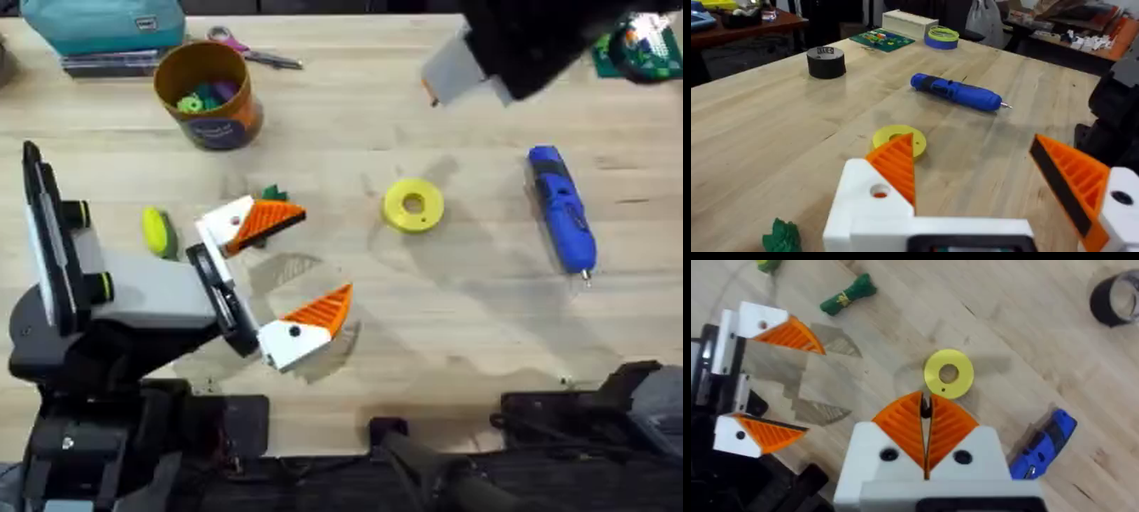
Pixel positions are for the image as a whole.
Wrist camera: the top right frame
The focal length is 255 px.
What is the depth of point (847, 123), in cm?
47.2
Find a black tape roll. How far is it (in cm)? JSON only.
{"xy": [826, 61], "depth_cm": 57.8}
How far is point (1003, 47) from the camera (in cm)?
182.4
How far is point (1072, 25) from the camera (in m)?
1.72
